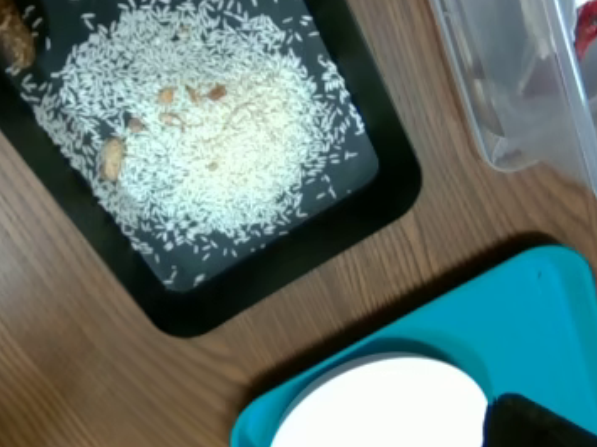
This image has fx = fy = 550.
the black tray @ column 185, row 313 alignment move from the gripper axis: Left 28 mm; down 143 mm.
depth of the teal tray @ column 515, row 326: 432 mm.
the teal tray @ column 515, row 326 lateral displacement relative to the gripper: Right 228 mm.
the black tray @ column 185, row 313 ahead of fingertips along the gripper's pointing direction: 230 mm.
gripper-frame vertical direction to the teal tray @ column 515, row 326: Down.
